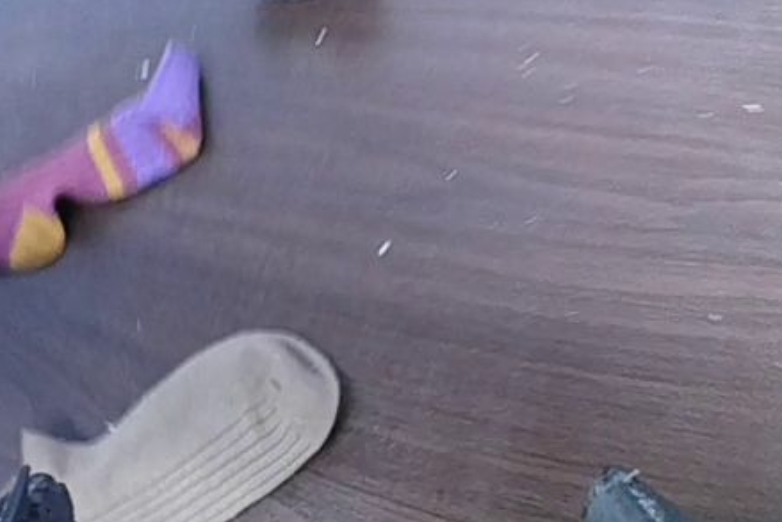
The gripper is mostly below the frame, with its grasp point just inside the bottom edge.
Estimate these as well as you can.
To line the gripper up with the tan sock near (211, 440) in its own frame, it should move 49 millimetres to the left and 113 millimetres down.
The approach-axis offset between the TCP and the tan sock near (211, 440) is 122 millimetres.
